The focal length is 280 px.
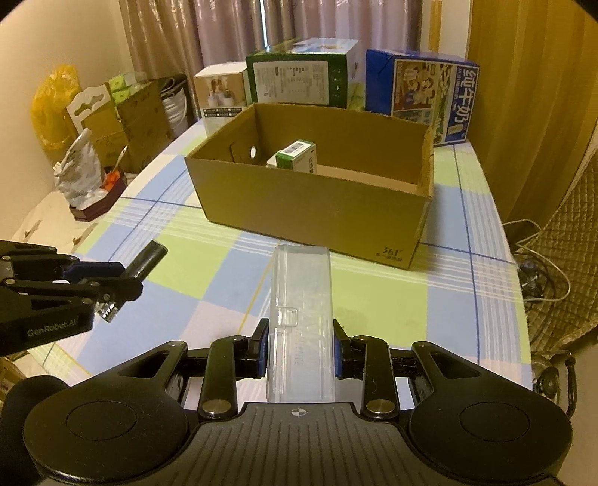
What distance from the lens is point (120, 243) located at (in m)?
0.45

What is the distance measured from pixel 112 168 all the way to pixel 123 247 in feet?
3.18

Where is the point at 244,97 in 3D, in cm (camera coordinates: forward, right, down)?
(55.6, -12.1, -36.6)

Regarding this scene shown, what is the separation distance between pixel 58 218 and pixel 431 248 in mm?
1547

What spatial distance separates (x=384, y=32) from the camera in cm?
105.1

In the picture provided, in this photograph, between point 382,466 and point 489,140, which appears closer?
point 382,466

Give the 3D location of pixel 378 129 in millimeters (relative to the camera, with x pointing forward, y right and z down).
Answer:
(440, 141, -225)

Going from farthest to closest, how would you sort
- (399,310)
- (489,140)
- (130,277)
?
(489,140) → (399,310) → (130,277)

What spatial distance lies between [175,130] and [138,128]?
398mm

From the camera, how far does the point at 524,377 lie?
24.8 centimetres

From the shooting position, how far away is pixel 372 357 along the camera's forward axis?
8.1 cm

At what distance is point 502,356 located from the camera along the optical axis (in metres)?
0.27

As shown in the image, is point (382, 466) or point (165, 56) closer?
point (382, 466)

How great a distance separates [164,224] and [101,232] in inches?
6.38

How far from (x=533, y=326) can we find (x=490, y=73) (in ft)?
2.39

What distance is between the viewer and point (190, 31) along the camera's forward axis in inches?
45.17

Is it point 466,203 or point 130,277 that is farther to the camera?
point 466,203

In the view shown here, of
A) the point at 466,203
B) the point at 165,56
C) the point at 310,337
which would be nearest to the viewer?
the point at 310,337

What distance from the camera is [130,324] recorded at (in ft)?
1.12

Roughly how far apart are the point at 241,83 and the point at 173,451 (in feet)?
2.15

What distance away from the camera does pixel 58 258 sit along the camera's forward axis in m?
0.15

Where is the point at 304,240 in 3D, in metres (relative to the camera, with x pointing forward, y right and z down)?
(0.411, 0.010, -0.025)

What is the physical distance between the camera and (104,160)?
42.82 inches
